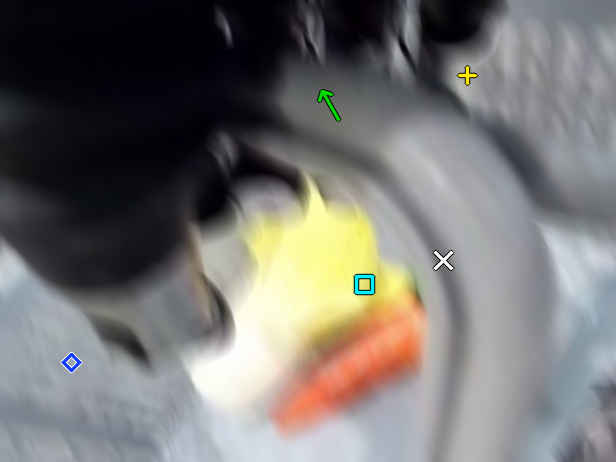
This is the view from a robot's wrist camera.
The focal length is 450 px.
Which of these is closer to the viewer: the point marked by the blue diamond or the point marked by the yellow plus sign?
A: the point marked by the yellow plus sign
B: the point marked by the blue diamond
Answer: A: the point marked by the yellow plus sign
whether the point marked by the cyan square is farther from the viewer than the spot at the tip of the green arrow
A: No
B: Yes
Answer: B: Yes
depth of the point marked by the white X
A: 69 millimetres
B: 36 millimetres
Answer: A: 69 millimetres
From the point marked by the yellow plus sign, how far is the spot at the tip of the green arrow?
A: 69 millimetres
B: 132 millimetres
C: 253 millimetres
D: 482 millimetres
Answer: A: 69 millimetres
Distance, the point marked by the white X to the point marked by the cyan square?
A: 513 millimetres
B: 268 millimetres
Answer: B: 268 millimetres
